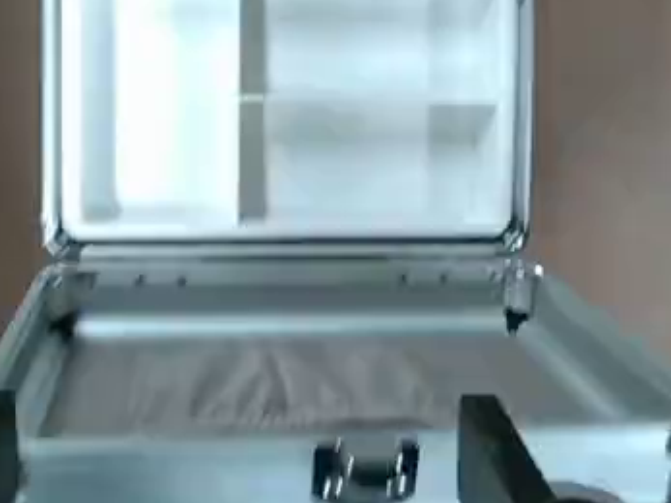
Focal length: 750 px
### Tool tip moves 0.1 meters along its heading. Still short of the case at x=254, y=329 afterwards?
yes

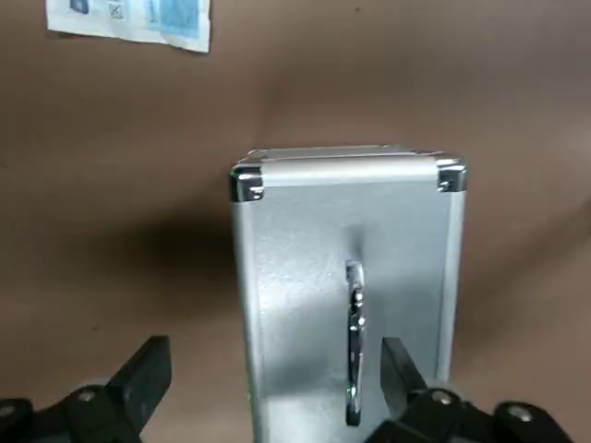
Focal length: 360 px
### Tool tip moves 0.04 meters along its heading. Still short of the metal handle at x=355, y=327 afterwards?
yes

